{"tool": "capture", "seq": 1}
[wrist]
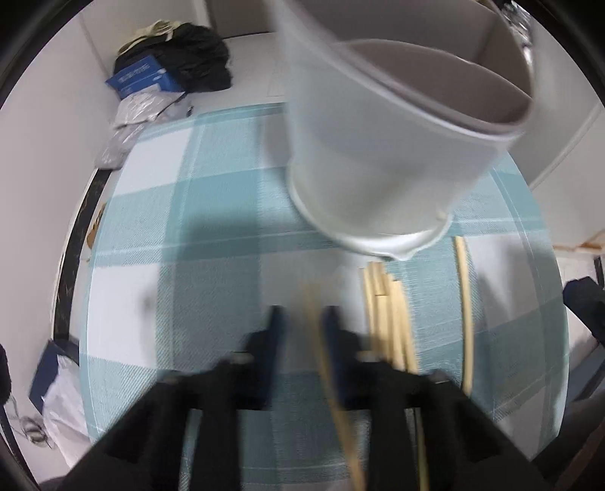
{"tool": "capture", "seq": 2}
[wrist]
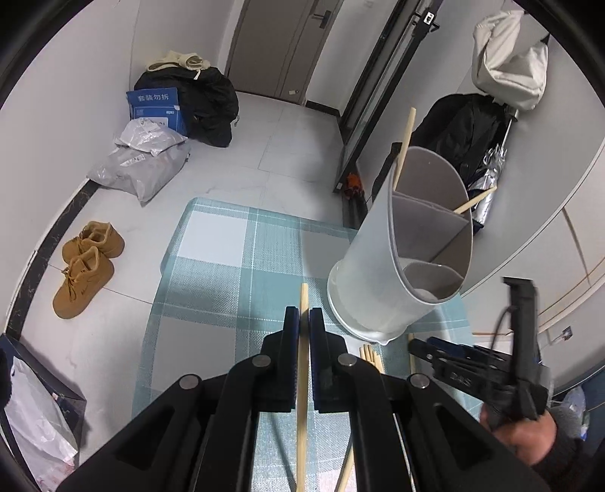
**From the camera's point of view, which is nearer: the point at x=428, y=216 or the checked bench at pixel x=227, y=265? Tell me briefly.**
The point at x=428, y=216 sits closer.

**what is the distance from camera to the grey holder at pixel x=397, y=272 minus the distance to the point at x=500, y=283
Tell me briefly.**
My estimate is -0.245 m.

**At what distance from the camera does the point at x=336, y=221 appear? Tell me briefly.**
Roughly 1.018 m from the viewpoint.

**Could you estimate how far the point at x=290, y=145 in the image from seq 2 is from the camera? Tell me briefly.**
I'd say 1.347 m.

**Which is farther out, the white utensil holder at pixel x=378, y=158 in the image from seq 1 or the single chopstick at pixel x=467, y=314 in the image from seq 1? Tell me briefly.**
Farther: the single chopstick

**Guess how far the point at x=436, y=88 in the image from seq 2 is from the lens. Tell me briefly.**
Maybe 0.580 m.

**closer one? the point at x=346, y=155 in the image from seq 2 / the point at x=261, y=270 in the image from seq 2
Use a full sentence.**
The point at x=261, y=270 in the image from seq 2 is closest.

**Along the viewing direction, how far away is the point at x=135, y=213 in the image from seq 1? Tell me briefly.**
0.152 m, roughly.

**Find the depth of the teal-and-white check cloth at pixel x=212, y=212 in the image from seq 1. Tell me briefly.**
Roughly 0.151 m.

